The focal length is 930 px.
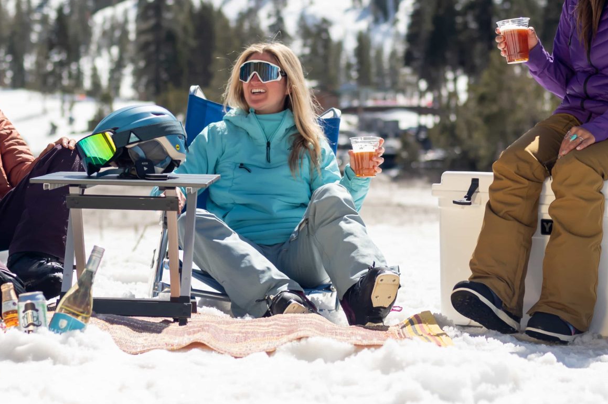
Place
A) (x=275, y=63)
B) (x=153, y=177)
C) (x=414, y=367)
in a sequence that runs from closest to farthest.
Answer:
(x=414, y=367)
(x=153, y=177)
(x=275, y=63)

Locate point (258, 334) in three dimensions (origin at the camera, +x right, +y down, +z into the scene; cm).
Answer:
(-15, 44, 314)

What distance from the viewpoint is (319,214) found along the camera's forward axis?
152 inches

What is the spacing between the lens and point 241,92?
418 centimetres

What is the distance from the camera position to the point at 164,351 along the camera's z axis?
2860mm

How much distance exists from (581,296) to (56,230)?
2.03m

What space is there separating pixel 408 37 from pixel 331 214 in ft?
149

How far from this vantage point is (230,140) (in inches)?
163

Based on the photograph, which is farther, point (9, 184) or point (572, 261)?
point (9, 184)

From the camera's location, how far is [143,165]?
3206 millimetres

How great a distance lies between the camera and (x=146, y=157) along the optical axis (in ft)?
10.5

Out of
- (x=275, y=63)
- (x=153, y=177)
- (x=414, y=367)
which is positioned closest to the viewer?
(x=414, y=367)

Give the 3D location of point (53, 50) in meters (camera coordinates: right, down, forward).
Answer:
(-18.57, -11.23, 67.95)

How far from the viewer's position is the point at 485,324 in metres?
3.49

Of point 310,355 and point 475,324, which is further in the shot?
point 475,324

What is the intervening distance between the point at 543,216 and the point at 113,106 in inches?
1728

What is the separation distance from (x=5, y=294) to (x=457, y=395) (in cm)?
149

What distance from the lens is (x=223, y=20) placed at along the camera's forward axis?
6286cm

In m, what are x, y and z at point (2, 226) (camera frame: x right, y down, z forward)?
(-1.26, 0.10, 3.85)

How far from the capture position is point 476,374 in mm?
2526

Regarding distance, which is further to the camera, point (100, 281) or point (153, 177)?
point (100, 281)

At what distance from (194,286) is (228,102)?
878 millimetres

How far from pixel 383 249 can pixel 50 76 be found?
216 feet
